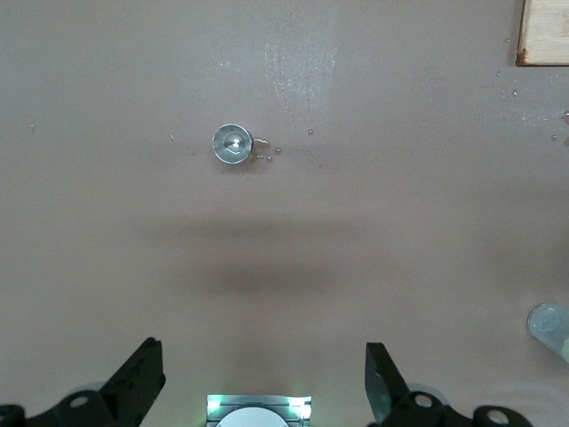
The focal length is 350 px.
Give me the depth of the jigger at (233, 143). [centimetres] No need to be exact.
42 centimeters
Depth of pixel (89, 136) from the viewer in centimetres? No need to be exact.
52 centimeters
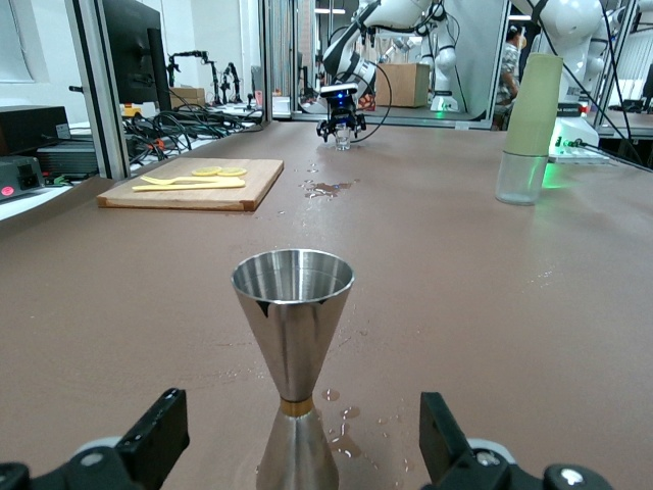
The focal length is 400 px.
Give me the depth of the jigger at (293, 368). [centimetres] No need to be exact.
15 centimeters
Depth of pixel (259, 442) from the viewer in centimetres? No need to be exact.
22 centimeters
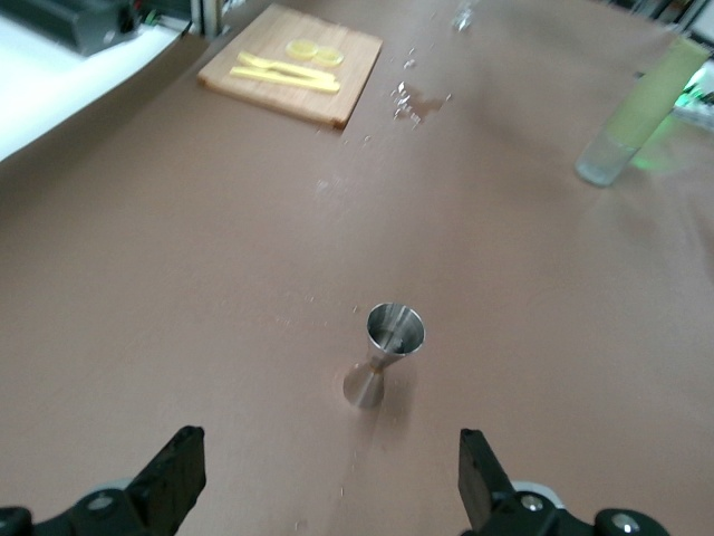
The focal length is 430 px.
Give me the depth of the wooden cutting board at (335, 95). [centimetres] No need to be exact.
71 centimeters
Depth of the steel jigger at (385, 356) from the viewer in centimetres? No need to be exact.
33 centimeters
